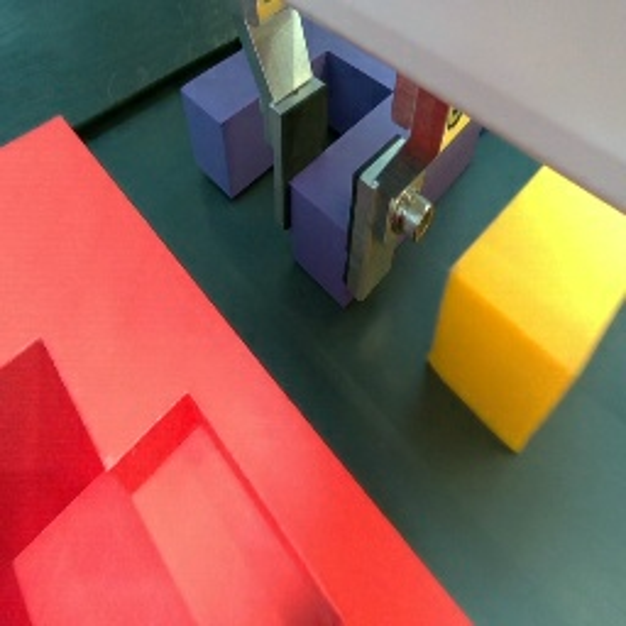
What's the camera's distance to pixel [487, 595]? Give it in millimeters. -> Approximately 103 millimeters.
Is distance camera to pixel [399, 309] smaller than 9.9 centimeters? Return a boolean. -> False
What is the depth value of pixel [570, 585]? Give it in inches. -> Approximately 4.1 inches.
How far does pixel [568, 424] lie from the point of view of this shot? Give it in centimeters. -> Approximately 12.5 centimeters.
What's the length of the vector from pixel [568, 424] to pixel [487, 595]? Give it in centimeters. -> Approximately 5.3 centimeters.
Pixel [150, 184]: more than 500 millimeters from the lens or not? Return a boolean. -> False
